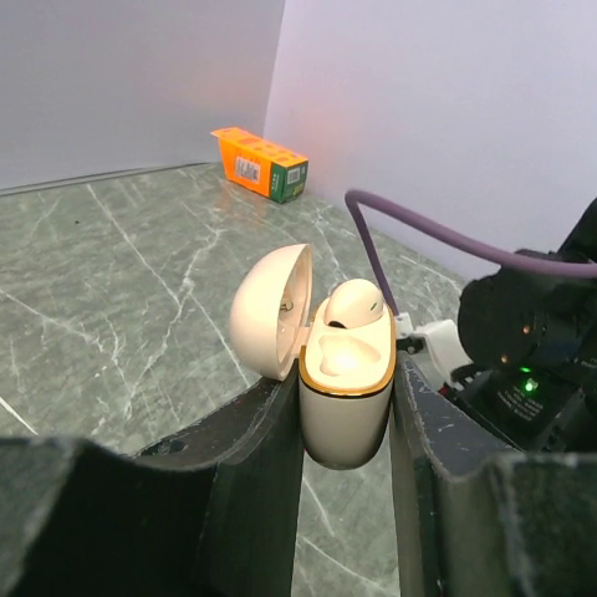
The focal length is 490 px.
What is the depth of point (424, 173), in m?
0.825
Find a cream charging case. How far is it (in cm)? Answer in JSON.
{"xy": [346, 366], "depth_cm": 11.3}
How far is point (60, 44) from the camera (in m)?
0.623
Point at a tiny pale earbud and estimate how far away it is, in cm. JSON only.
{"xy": [355, 305], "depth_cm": 13.0}
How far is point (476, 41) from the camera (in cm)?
70.7
